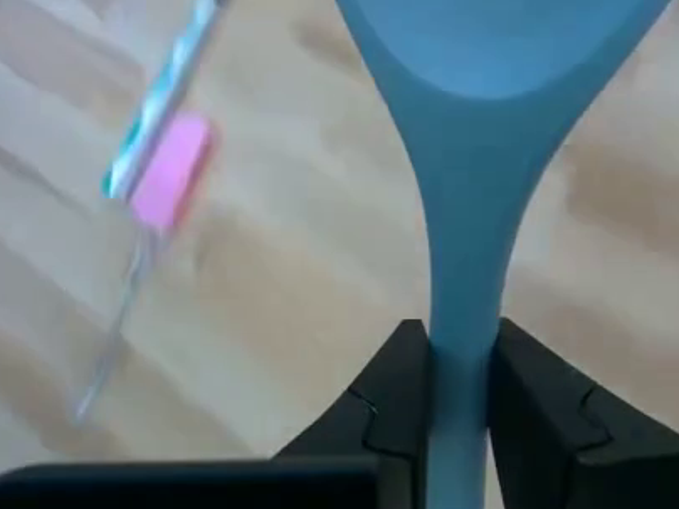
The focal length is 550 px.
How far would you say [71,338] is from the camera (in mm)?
324

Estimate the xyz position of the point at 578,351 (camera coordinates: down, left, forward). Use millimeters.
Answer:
(37, -91, 198)

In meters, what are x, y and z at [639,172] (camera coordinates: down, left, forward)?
(-0.031, -0.114, 0.193)

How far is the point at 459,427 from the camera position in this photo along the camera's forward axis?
0.295 feet

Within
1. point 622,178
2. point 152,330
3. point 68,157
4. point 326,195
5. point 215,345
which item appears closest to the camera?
point 622,178

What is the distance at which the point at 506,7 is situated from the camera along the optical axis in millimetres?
76

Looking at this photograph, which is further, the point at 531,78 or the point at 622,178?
the point at 622,178

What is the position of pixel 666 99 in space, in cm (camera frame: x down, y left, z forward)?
(-5.9, -12.3, 19.1)

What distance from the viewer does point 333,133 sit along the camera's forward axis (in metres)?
0.259

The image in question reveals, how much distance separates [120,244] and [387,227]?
0.158 metres

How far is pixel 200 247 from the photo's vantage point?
288mm

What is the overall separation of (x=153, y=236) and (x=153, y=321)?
45mm

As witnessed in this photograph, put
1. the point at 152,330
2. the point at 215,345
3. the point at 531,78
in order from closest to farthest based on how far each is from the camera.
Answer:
the point at 531,78
the point at 215,345
the point at 152,330

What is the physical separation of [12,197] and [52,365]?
0.360ft

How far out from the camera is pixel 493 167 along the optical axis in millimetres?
79

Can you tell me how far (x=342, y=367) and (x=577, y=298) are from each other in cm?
10.5

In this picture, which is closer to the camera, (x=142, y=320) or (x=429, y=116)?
(x=429, y=116)

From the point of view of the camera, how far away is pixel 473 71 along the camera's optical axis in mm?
78

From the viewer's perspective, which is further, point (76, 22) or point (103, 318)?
point (76, 22)

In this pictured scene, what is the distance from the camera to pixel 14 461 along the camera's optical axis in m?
0.335

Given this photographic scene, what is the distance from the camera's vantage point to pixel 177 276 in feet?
0.963

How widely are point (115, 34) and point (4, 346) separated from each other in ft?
0.642

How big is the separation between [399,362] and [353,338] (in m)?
0.161
